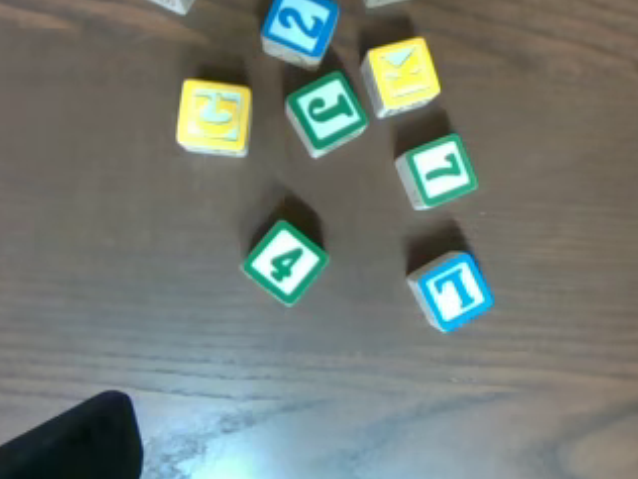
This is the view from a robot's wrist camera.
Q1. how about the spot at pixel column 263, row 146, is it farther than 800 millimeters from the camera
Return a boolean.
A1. False

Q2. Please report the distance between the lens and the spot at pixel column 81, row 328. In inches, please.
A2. 13.5 inches

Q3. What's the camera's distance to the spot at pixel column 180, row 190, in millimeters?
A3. 345 millimeters

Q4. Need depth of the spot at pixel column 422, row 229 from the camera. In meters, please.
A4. 0.350 meters

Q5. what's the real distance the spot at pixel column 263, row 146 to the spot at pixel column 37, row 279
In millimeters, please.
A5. 122 millimeters

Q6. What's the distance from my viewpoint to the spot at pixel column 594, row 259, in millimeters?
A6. 356 millimeters

